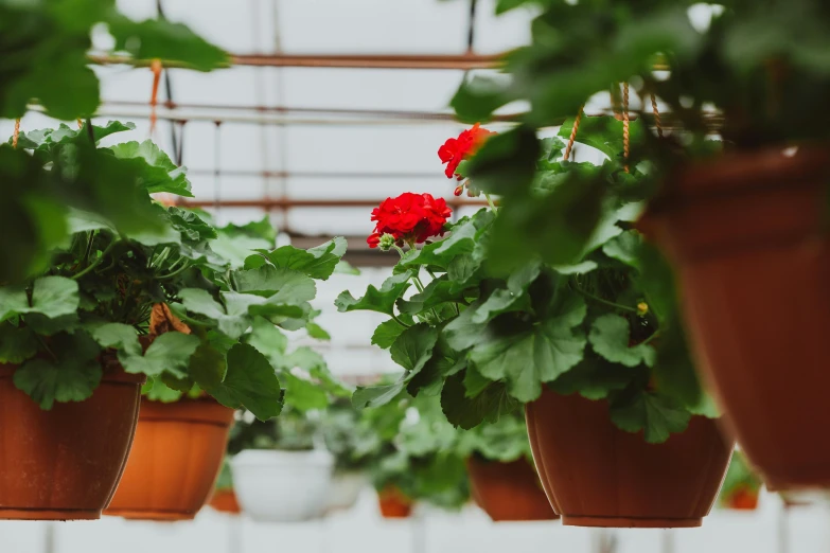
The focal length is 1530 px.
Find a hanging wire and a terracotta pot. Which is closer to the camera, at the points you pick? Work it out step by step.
Hanging wire: pixel (216, 167), depth ≈ 305.5 cm
Terracotta pot: pixel (623, 466), depth ≈ 184.5 cm
Compare the depths: 184.5 < 305.5
Answer: terracotta pot
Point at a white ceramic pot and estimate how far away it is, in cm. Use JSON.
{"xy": [282, 483], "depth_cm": 325.3}
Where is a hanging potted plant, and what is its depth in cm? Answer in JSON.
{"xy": [553, 340], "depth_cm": 180.8}
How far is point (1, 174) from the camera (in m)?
1.28
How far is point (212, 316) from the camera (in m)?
1.84
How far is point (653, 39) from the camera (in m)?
1.26
